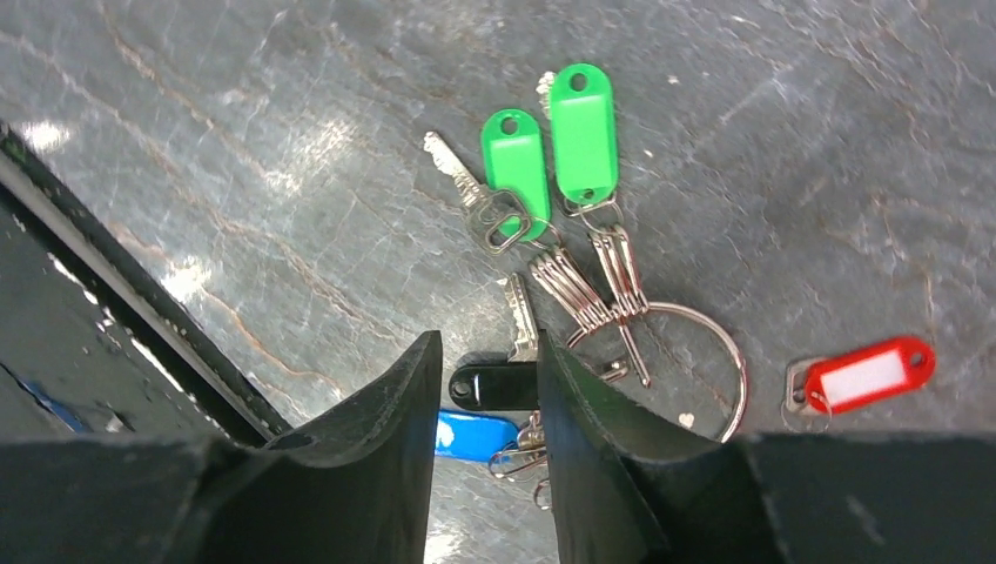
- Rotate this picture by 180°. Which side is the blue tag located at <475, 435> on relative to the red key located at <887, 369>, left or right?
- Right
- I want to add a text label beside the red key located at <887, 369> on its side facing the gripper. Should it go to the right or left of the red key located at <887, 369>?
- Left
